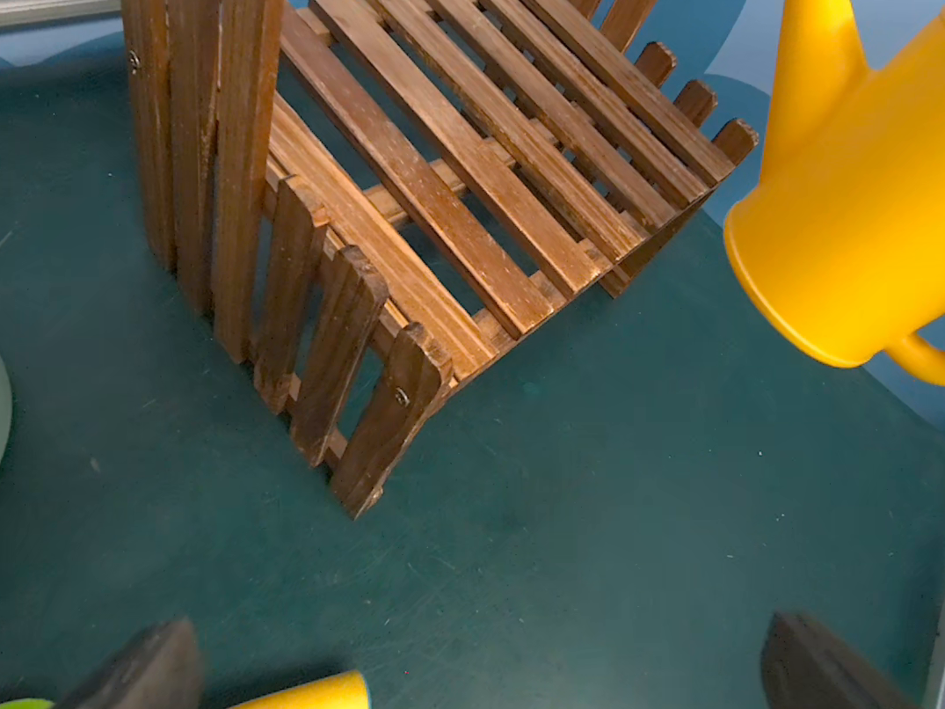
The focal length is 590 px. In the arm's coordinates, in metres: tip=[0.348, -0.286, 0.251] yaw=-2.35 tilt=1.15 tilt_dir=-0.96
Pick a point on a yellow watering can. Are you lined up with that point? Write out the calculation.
Yellow watering can: pixel (927, 192)
Going straight down, the gripper lands at: (296, 695)
Gap right in the image ≈ 0.176 m
Gap up in the image ≈ 0.140 m
Image right, in the arm's axes = (cos(yaw), sin(yaw)) = (cos(-2.35), sin(-2.35)) = (-0.703, -0.711)
Image up, in the arm's axes = (-sin(yaw), cos(yaw)) = (0.711, -0.703)
Move = gap right × image right + gap up × image up = 0.176 × (-0.703, -0.711) + 0.140 × (0.711, -0.703) = (-0.024, -0.224) m
Goal = tip + move = (0.348, -0.286) + (-0.024, -0.224) = (0.324, -0.510) m
Length of the move = √((-0.024)² + (-0.224)²) = 0.225 m
Lined up (within 0.02 m)? 0.225 ≥ 0.02, so no
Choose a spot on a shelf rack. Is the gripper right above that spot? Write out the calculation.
Shelf rack: pixel (473, 157)
Going straight down, the gripper lands at: (296, 695)
Gap right in the image ≈ 0.027 m
Gap up in the image ≈ 0.191 m
Image right, in the arm's axes = (cos(yaw), sin(yaw)) = (cos(-2.35), sin(-2.35)) = (-0.703, -0.711)
Image up, in the arm's axes = (-sin(yaw), cos(yaw)) = (0.711, -0.703)
Move = gap right × image right + gap up × image up = 0.027 × (-0.703, -0.711) + 0.191 × (0.711, -0.703) = (0.117, -0.153) m
Goal = tip + move = (0.348, -0.286) + (0.117, -0.153) = (0.465, -0.439) m
Length of the move = √(0.117² + (-0.153)²) = 0.193 m
Lined up (within 0.02 m)? 0.193 ≥ 0.02, so no
